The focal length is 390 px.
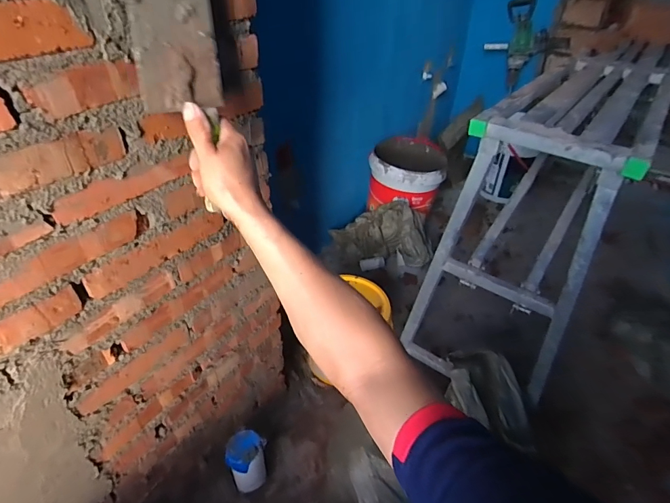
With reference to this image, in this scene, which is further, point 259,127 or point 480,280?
point 480,280

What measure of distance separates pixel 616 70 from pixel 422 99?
899 mm

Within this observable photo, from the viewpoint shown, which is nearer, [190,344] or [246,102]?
[246,102]

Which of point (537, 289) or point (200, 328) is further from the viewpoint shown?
point (537, 289)

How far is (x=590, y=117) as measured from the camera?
763 millimetres

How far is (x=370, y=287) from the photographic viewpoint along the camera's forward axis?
1175mm

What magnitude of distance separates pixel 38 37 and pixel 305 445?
3.267 ft

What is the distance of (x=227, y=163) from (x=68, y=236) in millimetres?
213

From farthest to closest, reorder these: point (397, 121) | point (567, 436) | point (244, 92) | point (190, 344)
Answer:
point (397, 121), point (567, 436), point (190, 344), point (244, 92)

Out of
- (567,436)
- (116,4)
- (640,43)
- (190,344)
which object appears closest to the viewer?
(116,4)

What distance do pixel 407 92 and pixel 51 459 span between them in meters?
1.73

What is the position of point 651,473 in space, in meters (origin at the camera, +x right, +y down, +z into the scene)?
(0.805, 0.565, 1.012)

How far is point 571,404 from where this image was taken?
1112 millimetres

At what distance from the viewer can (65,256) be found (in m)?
0.47

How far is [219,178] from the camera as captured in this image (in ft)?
1.42

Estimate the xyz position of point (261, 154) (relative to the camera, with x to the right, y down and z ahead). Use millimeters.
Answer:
(-129, -168, 683)

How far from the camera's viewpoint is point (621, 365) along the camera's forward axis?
1256 mm

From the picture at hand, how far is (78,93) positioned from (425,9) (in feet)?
5.15

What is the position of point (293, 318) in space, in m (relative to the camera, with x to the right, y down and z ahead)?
(-0.048, 0.077, 0.454)

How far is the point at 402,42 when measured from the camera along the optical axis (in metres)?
1.55

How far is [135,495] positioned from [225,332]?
1.109 ft

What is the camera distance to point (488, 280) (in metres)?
0.89

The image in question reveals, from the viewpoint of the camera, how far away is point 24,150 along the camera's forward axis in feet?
1.29
